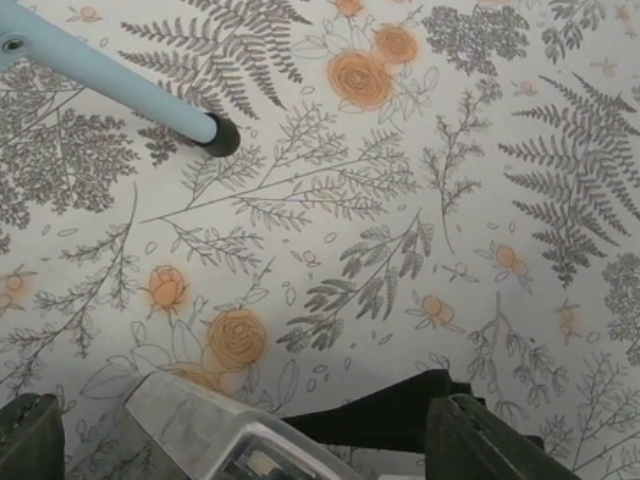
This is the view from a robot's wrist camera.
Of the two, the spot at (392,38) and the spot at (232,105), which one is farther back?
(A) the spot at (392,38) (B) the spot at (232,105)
A
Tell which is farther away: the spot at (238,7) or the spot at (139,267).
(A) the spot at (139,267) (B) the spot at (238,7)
B
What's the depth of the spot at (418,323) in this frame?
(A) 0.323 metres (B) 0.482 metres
A
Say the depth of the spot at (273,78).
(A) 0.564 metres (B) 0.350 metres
B
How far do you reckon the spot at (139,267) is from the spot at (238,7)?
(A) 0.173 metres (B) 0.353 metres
A
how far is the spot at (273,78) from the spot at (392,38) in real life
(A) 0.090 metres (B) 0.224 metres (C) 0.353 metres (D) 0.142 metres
A
